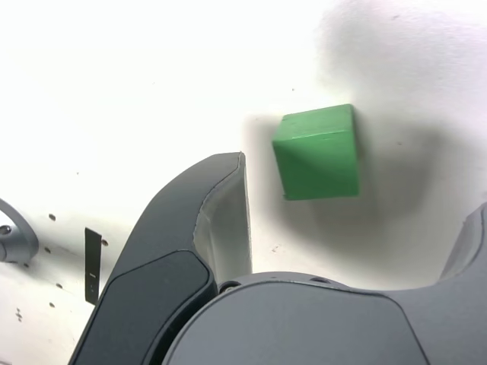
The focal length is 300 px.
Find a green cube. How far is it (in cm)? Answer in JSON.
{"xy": [313, 141], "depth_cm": 14.9}
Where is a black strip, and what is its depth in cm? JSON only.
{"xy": [92, 237], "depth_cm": 31.7}
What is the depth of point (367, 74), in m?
0.163
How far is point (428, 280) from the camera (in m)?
0.221
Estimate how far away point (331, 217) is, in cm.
21.7
